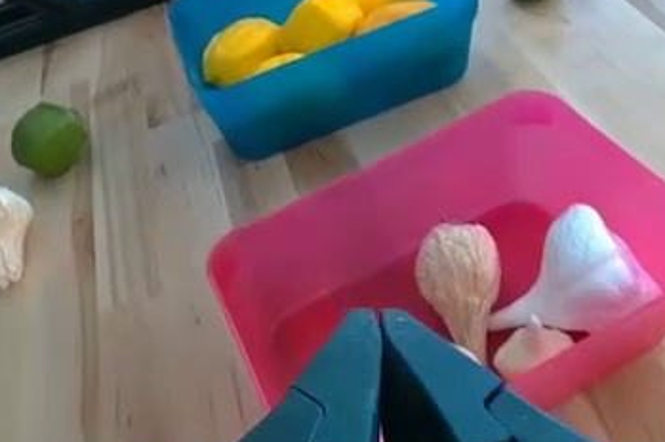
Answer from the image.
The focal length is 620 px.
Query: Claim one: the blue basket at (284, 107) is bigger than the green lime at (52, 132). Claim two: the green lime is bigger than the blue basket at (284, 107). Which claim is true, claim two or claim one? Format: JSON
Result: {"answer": "claim one"}
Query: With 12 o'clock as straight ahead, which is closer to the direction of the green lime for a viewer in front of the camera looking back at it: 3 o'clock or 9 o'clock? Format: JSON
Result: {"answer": "3 o'clock"}
